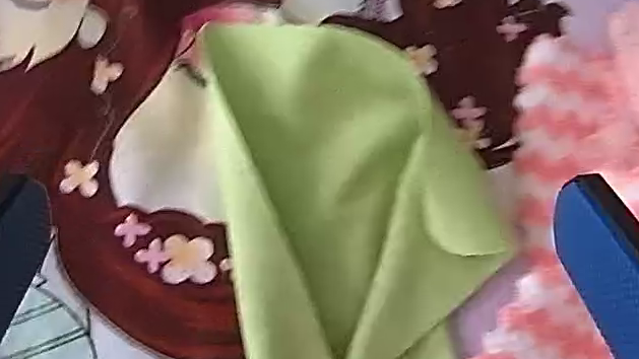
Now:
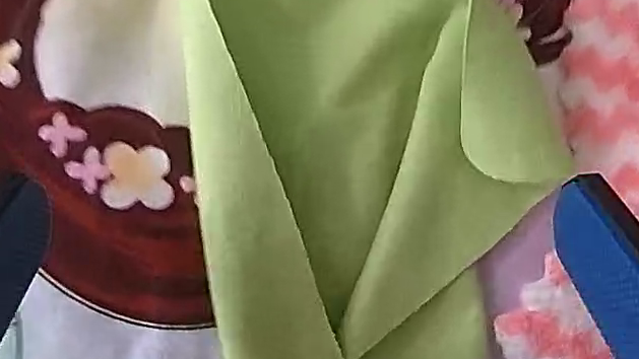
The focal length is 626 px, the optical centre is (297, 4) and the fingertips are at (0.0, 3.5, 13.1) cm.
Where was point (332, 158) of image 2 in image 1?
[332, 243]
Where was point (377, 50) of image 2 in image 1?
[363, 163]
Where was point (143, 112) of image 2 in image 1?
[192, 213]
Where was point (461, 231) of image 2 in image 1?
[433, 293]
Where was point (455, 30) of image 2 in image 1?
[421, 147]
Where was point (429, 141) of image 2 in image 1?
[406, 227]
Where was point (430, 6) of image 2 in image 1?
[402, 130]
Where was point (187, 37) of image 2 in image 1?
[221, 156]
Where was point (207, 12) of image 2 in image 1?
[237, 139]
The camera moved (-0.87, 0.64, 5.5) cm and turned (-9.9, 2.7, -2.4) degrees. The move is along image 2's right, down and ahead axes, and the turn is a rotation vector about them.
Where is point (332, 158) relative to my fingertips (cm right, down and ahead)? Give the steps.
In image 1: (332, 243)
Lens distortion: small
Without the rotation = (332, 243) rotated by (9.9, -2.7, 2.4) degrees = (294, 126)
Parallax in x = 294 - 332 = -38 px
Pixels from centre = 294 - 297 = -3 px
Depth = (focal length * move right - pixels from centre * move ahead) / parallax = (626 * (-0.87) - (-3) * 5.5) / (-38) = (-544.62 - (-16.5)) / (-38) = -528.12 / (-38) = 13.9 cm
Right of the camera = (x - centre x) * depth / focal length = (332 - 297) * 13.9 / 626 = 0.8 cm
Down from the camera = (y - centre y) * depth / focal length = (158 - 4) * 13.9 / 626 = 3.4 cm
From the fingertips = (right, down, depth) - fingertips = (0.8, 3.4, 13.9) - (0.0, 3.5, 13.1) = (0.8, -0.1, 0.8) cm
Would closing now pinch that exact spot? maybe
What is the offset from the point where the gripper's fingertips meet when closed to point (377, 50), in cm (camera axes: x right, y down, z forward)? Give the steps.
In image 1: (363, 163)
Lens distortion: small
Without the rotation = (363, 163) rotated by (9.9, -2.7, 2.4) degrees = (328, 53)
Parallax in x = 328 - 377 = -49 px
Pixels from centre = 328 - 297 = 31 px
Depth = (focal length * move right - pixels from centre * move ahead) / parallax = (626 * (-0.87) - 31 * 5.5) / (-49) = (-544.62 - 170.5) / (-49) = -715.12 / (-49) = 14.6 cm
Right of the camera = (x - centre x) * depth / focal length = (377 - 297) * 14.6 / 626 = 1.9 cm
Down from the camera = (y - centre y) * depth / focal length = (50 - 4) * 14.6 / 626 = 1.1 cm
From the fingertips = (right, down, depth) - fingertips = (1.9, 1.1, 14.6) - (0.0, 3.5, 13.1) = (1.9, -2.4, 1.5) cm
Would closing now pinch that exact spot? no
